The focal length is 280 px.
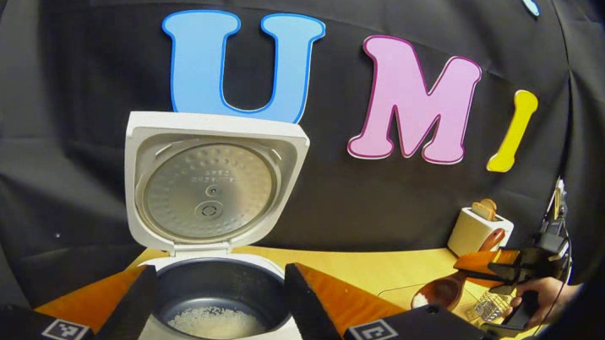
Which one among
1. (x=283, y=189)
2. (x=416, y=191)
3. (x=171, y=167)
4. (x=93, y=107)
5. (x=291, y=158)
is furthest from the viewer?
(x=416, y=191)

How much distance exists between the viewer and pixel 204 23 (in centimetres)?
45.1

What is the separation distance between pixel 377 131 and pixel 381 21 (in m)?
0.280

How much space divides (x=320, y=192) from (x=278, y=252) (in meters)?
0.250

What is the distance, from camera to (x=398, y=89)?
22.01 inches

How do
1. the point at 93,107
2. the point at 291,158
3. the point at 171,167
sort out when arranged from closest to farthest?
the point at 171,167, the point at 291,158, the point at 93,107

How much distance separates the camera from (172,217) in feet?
1.164

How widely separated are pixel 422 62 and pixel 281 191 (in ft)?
1.514

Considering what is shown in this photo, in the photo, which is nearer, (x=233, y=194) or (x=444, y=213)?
(x=233, y=194)

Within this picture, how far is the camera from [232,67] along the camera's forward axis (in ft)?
1.641

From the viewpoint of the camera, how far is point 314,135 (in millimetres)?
588

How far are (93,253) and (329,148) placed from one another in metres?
0.758

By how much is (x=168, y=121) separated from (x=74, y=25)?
0.515 metres

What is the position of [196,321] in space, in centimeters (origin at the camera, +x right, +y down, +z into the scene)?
(-15.3, 29.7, 36.7)

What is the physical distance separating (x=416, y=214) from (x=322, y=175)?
345mm

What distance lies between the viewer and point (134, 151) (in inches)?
10.11

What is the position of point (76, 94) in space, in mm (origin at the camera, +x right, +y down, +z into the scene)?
(-528, -204, 453)

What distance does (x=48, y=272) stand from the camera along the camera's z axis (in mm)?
459

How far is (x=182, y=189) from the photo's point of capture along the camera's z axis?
335 millimetres

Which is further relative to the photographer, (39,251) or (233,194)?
(39,251)

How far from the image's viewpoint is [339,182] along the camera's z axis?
2.150ft

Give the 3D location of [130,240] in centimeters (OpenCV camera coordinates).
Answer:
(-50.0, 25.9, 67.3)

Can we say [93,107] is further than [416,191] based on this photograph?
No
